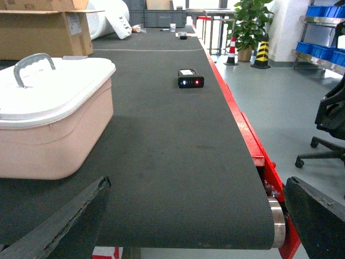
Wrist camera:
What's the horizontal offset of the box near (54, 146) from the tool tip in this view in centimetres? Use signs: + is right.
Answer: -20.7
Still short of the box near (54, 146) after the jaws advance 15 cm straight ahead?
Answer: yes
